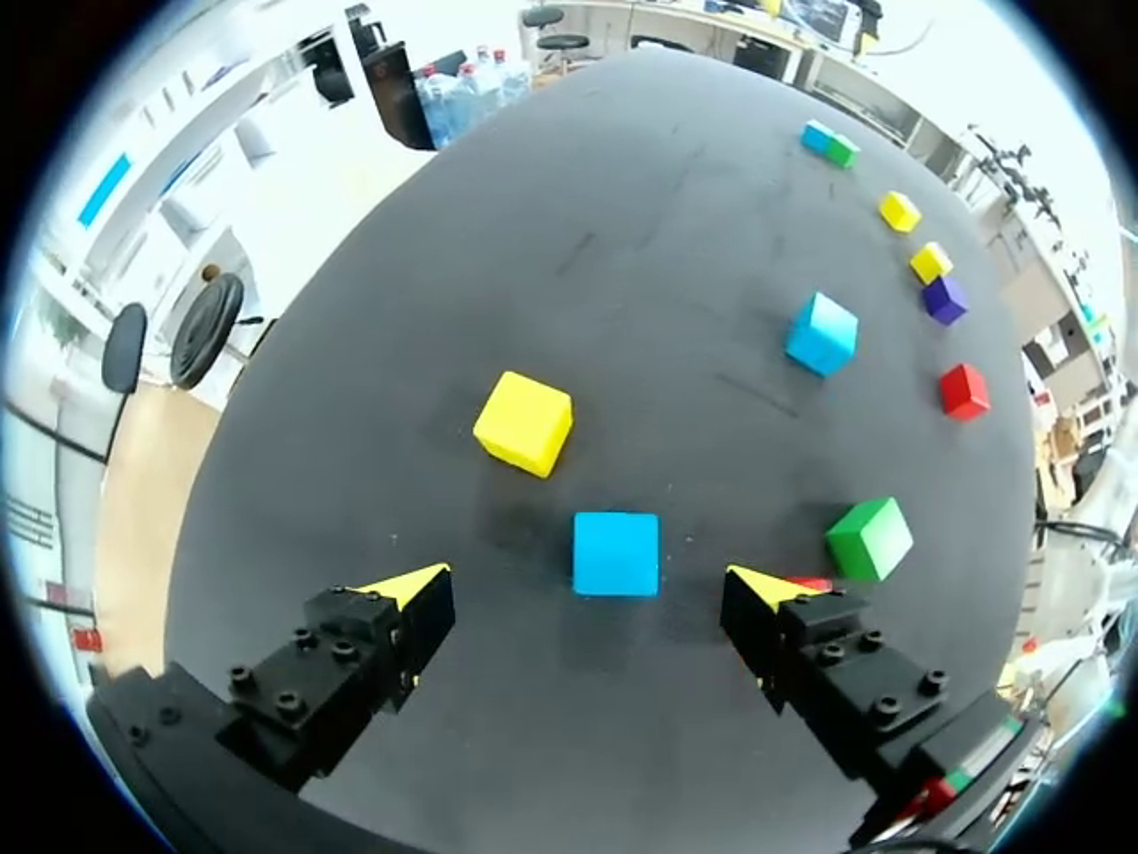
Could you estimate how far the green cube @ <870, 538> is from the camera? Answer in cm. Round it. 13
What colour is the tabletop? The tabletop is dark grey.
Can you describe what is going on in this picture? A black two-fingered gripper is held over a dark grey table with colourful cubes scattered across it. Around the table is a bright room with desks, stools and assorted equipment.
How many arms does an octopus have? Eight
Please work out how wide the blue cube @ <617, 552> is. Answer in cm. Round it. 3
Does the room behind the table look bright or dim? Very bright, partly washed out
